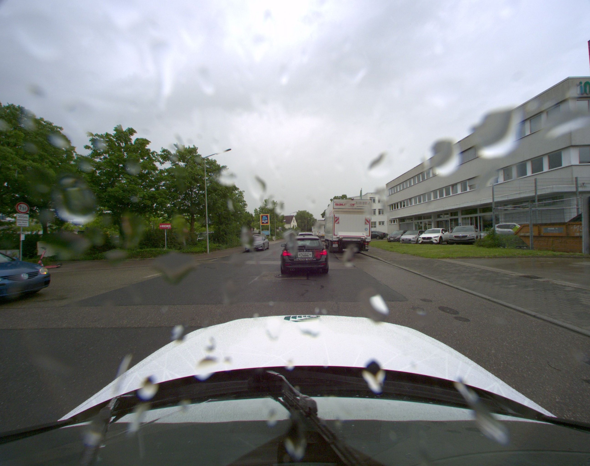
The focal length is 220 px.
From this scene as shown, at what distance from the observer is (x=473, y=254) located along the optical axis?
36.2 feet

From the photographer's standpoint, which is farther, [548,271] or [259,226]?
[259,226]

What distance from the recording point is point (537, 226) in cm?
1177

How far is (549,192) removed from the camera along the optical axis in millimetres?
16668

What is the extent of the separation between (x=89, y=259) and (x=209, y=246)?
26.2 ft

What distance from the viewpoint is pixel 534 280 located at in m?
6.15

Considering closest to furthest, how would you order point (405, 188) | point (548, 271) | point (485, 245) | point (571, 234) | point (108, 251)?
point (548, 271) → point (571, 234) → point (485, 245) → point (108, 251) → point (405, 188)

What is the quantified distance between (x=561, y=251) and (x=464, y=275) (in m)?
6.58

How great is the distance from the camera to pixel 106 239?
1749 centimetres

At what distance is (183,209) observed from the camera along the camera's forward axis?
20.9m

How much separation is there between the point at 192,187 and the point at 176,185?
5.62ft

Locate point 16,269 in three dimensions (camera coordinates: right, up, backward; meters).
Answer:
(-7.22, -0.97, -5.65)

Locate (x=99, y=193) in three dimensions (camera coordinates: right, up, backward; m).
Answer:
(-14.13, 2.68, -15.65)

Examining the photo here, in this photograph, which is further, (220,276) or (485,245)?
(485,245)

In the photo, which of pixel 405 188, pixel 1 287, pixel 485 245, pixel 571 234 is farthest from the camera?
pixel 405 188

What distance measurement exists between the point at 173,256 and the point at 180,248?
1.41 meters

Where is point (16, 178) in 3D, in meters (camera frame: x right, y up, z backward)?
(-12.69, 2.36, -9.92)

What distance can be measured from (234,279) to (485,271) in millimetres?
8678

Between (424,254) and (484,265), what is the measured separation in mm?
4144

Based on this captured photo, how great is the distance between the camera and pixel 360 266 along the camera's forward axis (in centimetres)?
1023

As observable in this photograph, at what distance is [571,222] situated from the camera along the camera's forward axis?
10348 mm

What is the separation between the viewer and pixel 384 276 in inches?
299
